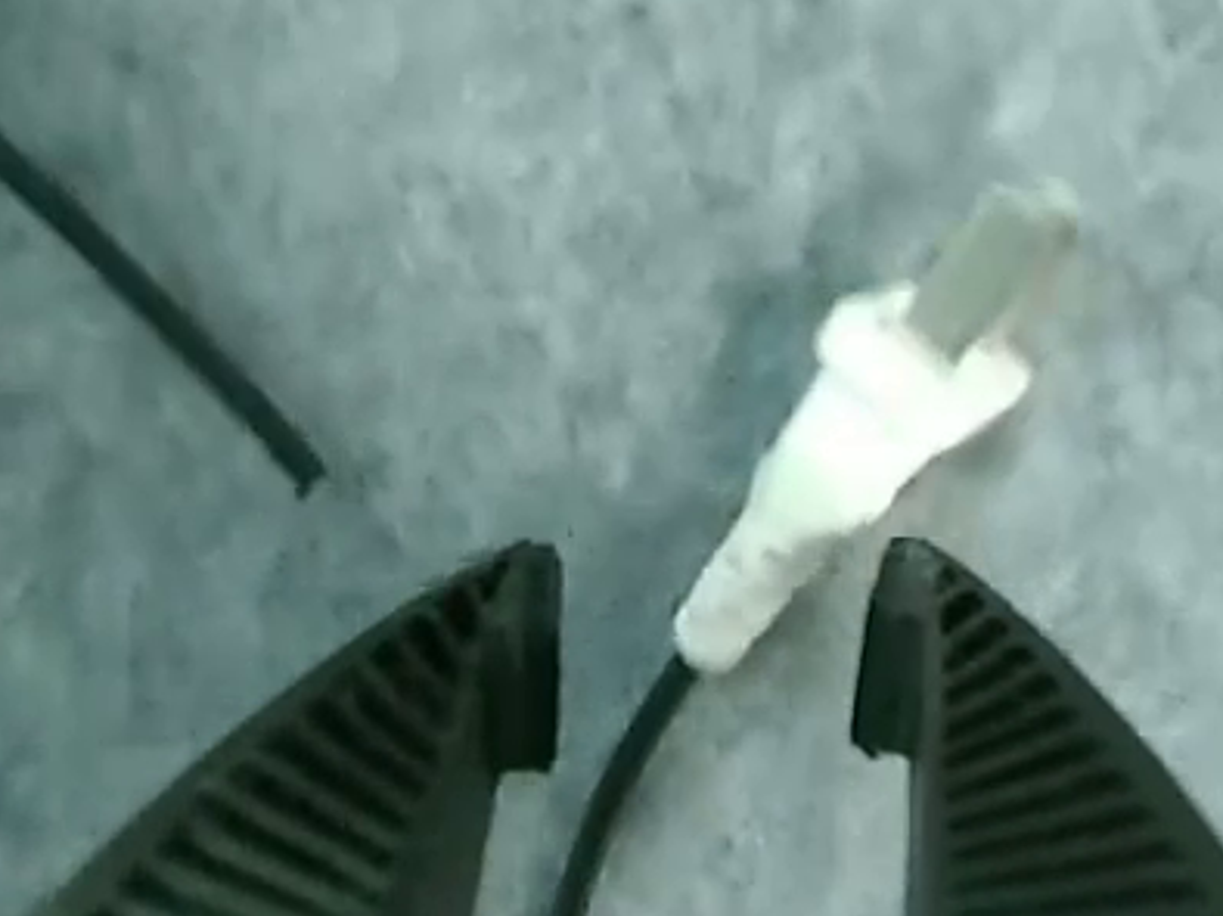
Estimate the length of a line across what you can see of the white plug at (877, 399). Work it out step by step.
True span ~ 4.5 cm
Edge pixels: (721, 545), (1073, 217)
Span in the image = sqrt((1073 - 721)**2 + (545 - 217)**2) = 481 px
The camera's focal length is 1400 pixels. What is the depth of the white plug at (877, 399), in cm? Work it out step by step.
Distance from the camera = focal length * true span / span in the image = 1400 * 4.5 / 481 = 13.1 cm
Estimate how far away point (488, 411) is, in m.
0.14
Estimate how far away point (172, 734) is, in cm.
15.7
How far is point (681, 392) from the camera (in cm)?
13.5
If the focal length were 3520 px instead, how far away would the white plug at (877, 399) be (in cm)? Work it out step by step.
Distance from the camera = focal length * true span / span in the image = 3520 * 4.5 / 481 = 32.9 cm
